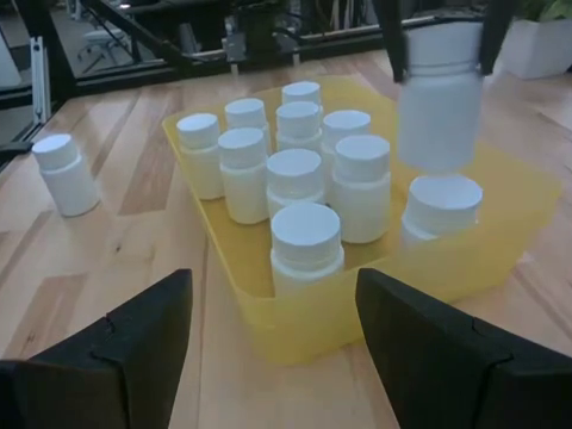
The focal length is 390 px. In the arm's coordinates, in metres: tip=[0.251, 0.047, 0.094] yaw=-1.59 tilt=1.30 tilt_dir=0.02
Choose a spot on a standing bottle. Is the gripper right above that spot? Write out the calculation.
Standing bottle: pixel (442, 206)
Spot straight below the gripper: below the image
Error right in the image ≈ 0.087 m
Error up in the image ≈ 0.085 m
Image right, in the arm's axes = (cos(yaw), sin(yaw)) = (cos(-1.59), sin(-1.59)) = (-0.019, -1.000)
Image up, in the arm's axes = (-sin(yaw), cos(yaw)) = (1.000, -0.019)
Move = error right × image right + error up × image up = 0.087 × (-0.019, -1.000) + 0.085 × (1.000, -0.019) = (0.083, -0.089) m
Target = tip + move = (0.251, 0.047) + (0.083, -0.089) = (0.334, -0.042) m
Distance to move = √(0.083² + (-0.089)²) = 0.122 m
Lined up (within 0.02 m)? 0.122 ≥ 0.02, so no
